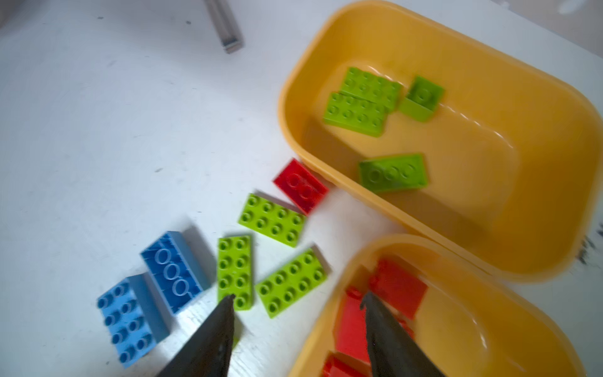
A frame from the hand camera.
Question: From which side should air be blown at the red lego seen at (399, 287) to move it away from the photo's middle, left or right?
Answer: left

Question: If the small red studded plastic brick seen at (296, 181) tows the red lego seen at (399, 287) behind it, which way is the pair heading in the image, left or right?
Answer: left

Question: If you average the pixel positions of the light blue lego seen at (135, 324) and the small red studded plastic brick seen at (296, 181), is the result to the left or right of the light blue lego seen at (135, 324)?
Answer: right

